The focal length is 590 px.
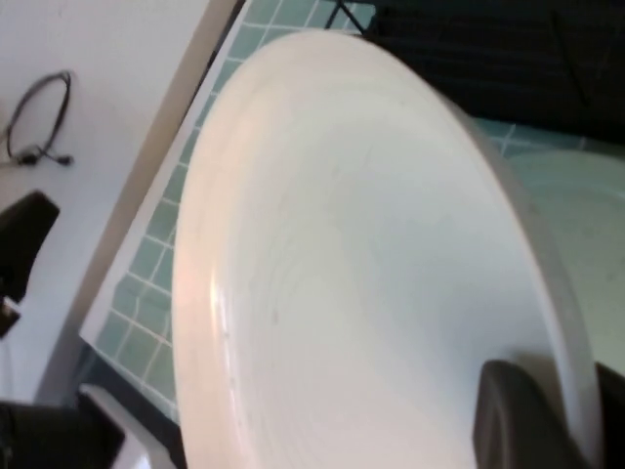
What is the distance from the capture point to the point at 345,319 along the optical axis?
0.198 meters

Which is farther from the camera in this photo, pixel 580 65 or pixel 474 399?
pixel 580 65

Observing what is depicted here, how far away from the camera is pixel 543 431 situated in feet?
0.283

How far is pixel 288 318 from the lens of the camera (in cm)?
22.2

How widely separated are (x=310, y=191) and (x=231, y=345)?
8.1 cm

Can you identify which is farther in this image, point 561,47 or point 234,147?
point 561,47

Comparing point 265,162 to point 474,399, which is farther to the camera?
point 265,162

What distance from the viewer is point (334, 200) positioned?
19.3cm

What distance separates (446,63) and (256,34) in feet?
0.806

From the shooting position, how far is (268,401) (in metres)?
0.226

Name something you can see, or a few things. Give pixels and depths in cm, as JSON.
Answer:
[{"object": "pale mint-green plate", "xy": [576, 220], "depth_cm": 35.5}]

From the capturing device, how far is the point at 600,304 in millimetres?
336

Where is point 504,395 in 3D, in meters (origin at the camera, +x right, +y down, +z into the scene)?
(0.033, 0.025, 0.097)

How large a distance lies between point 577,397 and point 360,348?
0.100 m

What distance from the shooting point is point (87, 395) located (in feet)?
1.847

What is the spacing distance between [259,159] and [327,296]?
5.7cm

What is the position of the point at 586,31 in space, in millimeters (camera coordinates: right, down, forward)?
(185, -138, 391)

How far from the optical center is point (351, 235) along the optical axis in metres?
0.190
